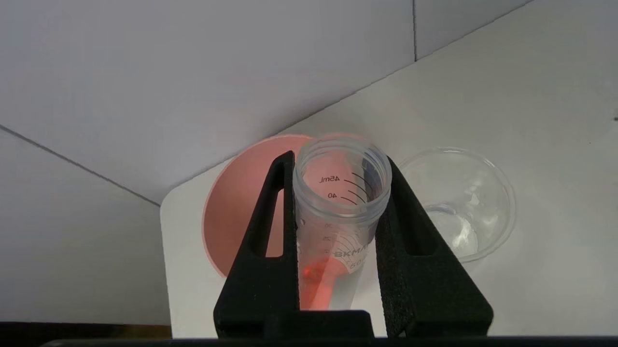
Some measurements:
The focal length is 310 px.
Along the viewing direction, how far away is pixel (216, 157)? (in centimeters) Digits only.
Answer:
40.7
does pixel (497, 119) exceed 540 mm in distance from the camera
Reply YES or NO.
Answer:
NO
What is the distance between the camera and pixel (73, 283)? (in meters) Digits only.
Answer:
0.530
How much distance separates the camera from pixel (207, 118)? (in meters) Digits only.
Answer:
0.349
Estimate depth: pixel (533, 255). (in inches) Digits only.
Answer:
10.5
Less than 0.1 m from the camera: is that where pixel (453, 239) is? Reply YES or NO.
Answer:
NO
